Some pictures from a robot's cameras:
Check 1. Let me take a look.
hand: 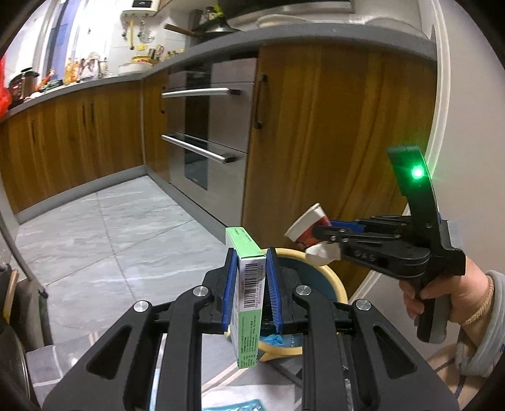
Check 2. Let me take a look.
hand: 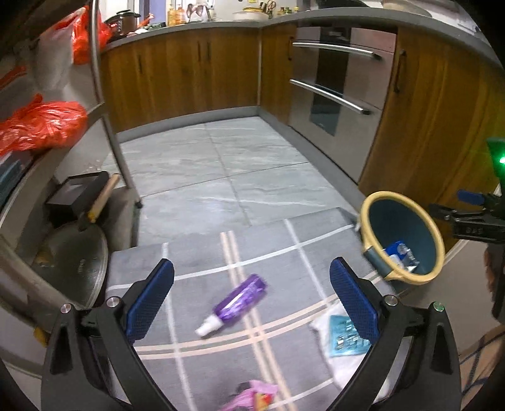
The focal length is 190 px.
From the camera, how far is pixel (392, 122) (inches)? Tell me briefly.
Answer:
I'd say 17.3 inches.
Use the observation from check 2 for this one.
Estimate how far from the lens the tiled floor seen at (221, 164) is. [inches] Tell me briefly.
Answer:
37.4 inches.
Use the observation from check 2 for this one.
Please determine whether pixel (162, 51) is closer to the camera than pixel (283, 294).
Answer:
No
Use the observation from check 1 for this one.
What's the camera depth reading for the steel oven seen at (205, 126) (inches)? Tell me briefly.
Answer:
About 25.5 inches from the camera.
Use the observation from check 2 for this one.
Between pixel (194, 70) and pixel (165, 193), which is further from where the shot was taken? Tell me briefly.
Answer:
It's pixel (194, 70).
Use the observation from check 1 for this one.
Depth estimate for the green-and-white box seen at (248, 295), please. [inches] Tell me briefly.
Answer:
I'd say 4.7 inches.
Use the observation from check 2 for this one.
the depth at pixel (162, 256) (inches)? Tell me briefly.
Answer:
Roughly 12.8 inches.
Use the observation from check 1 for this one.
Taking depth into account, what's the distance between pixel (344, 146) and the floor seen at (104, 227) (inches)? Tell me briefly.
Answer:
Looks like 42.6 inches.
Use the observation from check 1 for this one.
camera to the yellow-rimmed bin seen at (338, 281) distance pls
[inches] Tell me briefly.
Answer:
The camera is 14.6 inches from the yellow-rimmed bin seen at (338, 281).
